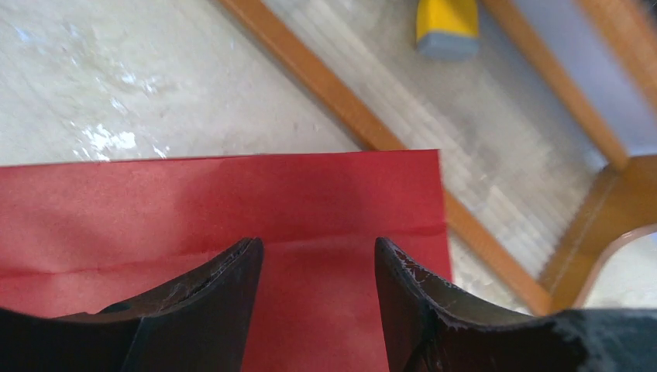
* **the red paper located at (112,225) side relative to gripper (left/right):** Left.
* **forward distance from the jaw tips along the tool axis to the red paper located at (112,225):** 33 millimetres.
